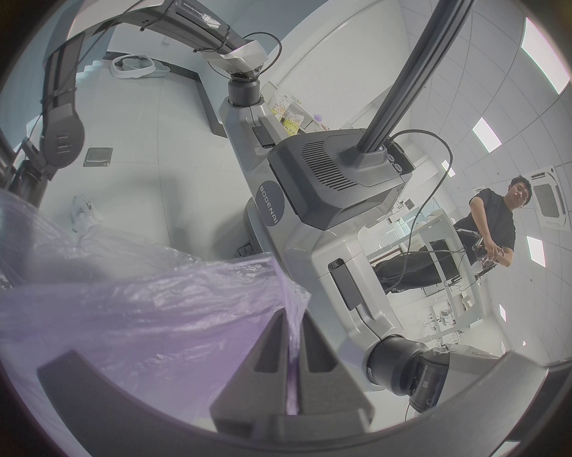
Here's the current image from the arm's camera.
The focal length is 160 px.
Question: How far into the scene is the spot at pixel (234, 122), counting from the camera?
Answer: 13.6 inches

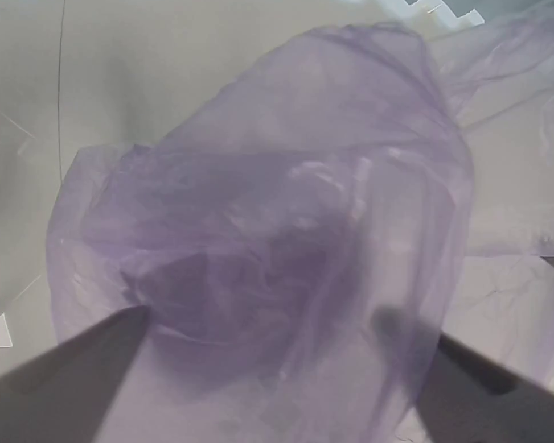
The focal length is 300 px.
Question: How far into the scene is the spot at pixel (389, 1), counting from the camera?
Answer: 22.5 inches

